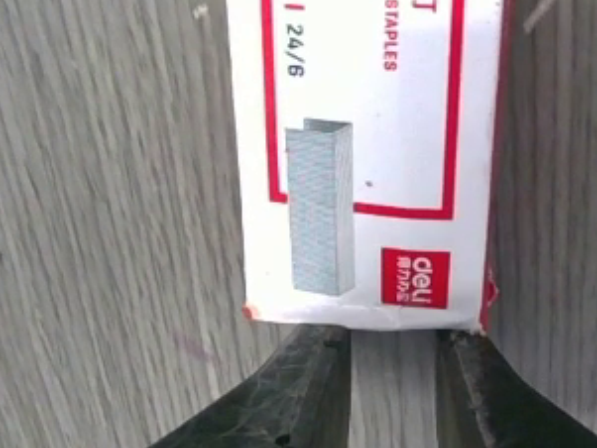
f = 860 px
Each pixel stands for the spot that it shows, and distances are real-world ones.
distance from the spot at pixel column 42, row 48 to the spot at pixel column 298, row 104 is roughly two inches
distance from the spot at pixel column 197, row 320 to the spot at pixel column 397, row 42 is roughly three inches
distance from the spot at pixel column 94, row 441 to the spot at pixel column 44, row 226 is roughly two inches
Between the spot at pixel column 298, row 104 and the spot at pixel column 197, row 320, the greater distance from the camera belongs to the spot at pixel column 197, row 320.
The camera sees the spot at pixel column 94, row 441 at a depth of seven inches.
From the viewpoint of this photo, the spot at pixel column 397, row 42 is four inches away.
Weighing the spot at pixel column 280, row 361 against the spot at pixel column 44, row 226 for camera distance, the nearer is the spot at pixel column 280, row 361.
